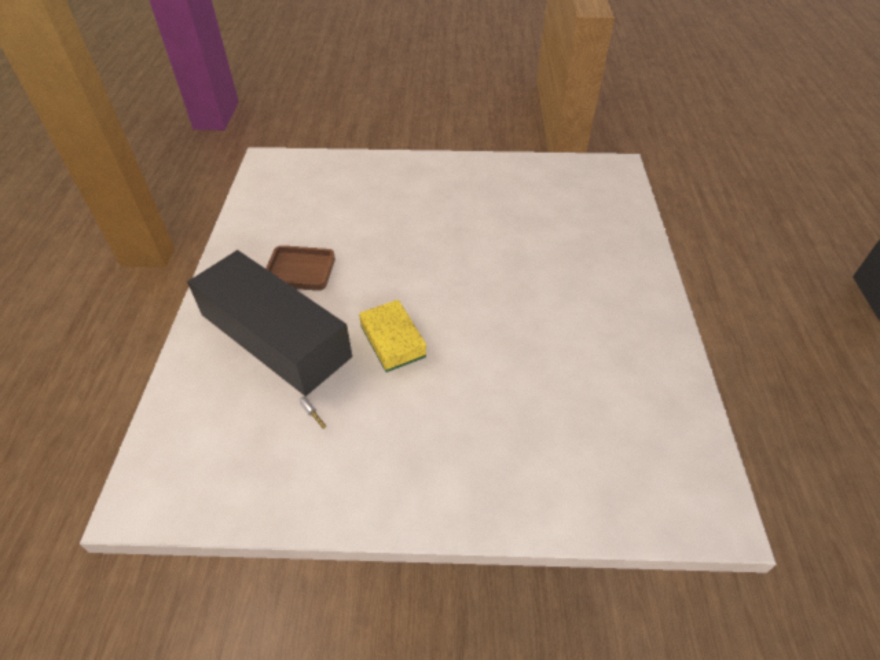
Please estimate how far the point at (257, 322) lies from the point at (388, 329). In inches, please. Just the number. 7.0
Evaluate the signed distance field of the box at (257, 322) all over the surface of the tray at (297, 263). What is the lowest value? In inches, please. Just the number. 0.5
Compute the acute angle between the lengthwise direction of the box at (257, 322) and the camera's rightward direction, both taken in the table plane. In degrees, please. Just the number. 40
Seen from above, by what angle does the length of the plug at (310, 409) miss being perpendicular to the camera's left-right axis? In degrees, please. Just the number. 39
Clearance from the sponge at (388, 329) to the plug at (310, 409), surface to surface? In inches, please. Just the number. 4.3
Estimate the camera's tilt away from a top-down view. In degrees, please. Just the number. 41
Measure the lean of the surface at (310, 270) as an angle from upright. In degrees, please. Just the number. 90
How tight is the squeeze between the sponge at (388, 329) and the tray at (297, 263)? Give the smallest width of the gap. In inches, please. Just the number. 3.9
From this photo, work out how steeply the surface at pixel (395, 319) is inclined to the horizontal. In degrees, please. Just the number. 0
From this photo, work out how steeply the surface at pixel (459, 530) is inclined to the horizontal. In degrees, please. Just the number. 0
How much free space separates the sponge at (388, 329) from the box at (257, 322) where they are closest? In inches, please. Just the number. 1.2
